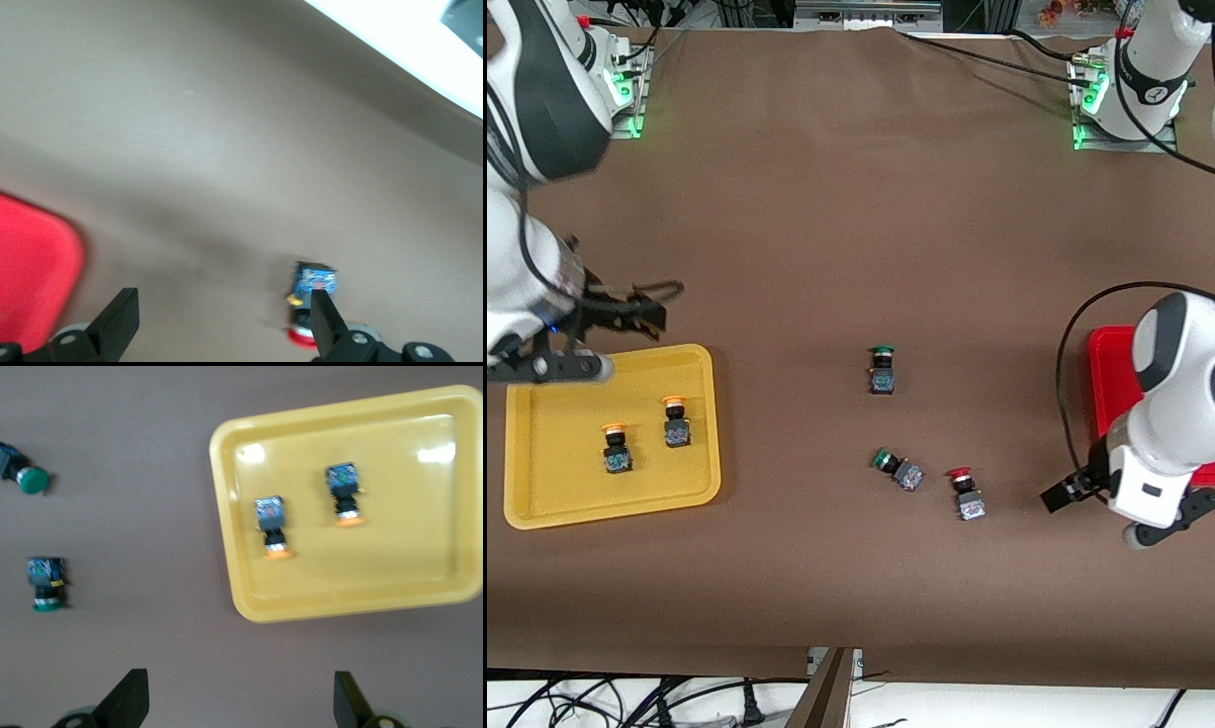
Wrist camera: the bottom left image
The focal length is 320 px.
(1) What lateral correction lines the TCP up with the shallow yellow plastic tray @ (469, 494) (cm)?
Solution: 27.4 cm right.
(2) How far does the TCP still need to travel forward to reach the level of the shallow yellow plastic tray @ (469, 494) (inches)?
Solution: About 9.9 in along the axis.
